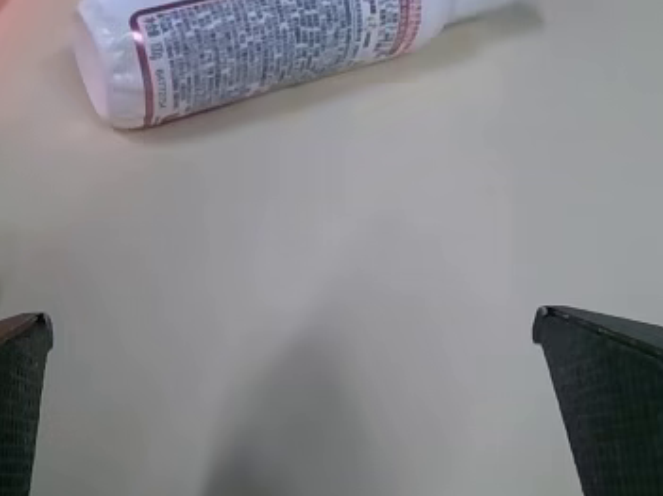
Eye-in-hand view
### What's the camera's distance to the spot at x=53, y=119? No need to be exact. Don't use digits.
Twenty-one centimetres

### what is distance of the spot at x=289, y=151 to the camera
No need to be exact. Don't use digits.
Twenty-one centimetres

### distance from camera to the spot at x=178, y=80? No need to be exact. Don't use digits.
Twenty centimetres

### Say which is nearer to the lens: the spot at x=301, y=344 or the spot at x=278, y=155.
The spot at x=301, y=344

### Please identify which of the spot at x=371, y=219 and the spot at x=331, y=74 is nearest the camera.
The spot at x=371, y=219

